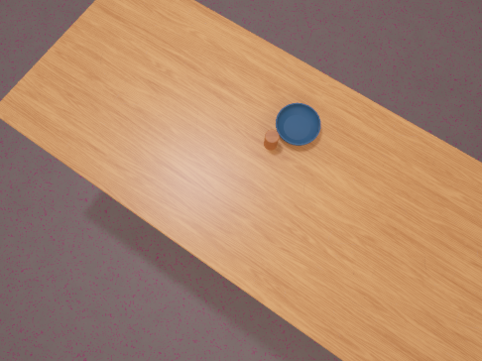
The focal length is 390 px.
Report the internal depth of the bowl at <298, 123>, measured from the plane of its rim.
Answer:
0.9 in
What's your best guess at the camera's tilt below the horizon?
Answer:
76 deg
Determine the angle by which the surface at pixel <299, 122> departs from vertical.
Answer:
90 deg
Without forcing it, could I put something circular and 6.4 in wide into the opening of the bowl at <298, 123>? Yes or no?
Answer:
No
